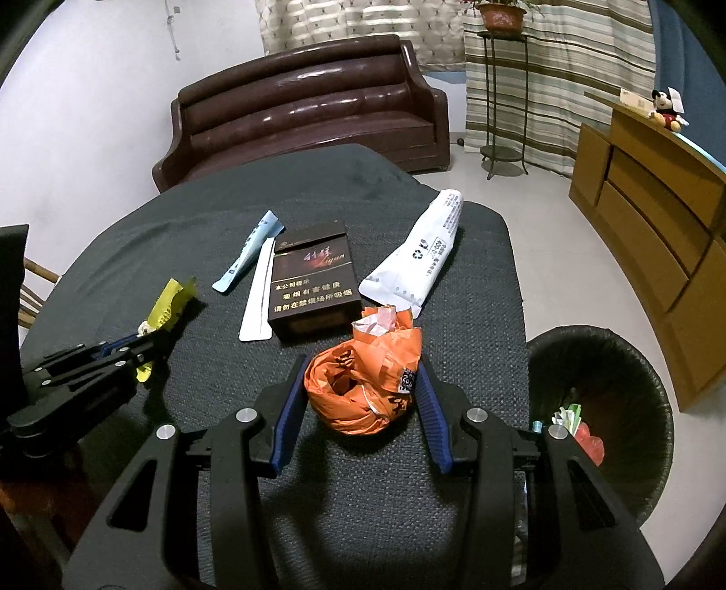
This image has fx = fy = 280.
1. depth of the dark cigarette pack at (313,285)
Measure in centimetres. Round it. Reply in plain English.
Relative to the camera, the dark cigarette pack at (313,285) sits at a depth of 16 centimetres.
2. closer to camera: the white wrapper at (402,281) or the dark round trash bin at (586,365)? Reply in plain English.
Of the two, the white wrapper at (402,281) and the dark round trash bin at (586,365), the one nearest the camera is the white wrapper.
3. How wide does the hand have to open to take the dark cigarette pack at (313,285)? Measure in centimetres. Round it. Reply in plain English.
The true width of the dark cigarette pack at (313,285) is 5 centimetres.
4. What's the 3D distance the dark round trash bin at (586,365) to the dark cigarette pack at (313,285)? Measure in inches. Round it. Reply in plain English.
Measured in 3D, the distance from the dark round trash bin at (586,365) to the dark cigarette pack at (313,285) is 12 inches.
